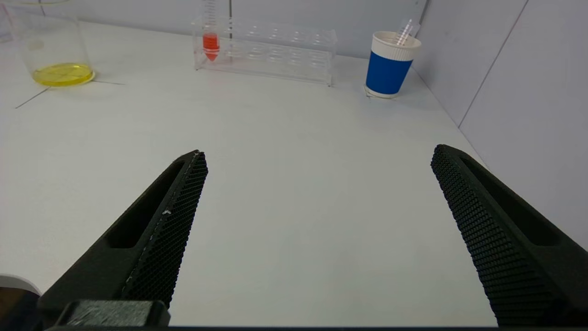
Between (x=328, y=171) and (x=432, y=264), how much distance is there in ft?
0.46

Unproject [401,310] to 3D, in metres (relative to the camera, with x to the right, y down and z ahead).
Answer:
(0.079, 0.106, 0.224)

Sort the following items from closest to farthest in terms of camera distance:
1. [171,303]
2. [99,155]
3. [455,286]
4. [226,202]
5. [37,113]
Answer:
[171,303] → [455,286] → [226,202] → [99,155] → [37,113]

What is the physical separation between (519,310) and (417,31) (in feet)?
2.24

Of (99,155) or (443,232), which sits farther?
(99,155)

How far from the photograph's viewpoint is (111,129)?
1.161 feet

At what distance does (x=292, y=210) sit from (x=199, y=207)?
88mm

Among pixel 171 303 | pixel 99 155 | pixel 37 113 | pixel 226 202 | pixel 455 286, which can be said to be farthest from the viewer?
pixel 37 113

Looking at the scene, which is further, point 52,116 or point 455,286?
point 52,116

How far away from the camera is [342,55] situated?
2.145 ft

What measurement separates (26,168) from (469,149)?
1.724ft

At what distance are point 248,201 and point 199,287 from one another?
9.5cm

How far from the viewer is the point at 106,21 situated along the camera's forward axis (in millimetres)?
642

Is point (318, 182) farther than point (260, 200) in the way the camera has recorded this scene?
Yes

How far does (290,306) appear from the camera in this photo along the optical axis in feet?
0.71

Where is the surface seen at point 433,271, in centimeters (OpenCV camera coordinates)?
(11.7, 8.7, 25.4)

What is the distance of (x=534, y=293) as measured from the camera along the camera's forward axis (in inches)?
2.77

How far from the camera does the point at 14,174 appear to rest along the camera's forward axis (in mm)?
282

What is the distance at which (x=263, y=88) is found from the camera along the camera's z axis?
19.04 inches

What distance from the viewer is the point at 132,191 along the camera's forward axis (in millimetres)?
283

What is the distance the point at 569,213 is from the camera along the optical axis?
0.892ft

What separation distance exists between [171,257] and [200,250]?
6.38 inches

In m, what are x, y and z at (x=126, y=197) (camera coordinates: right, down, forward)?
(-0.158, 0.027, 0.277)
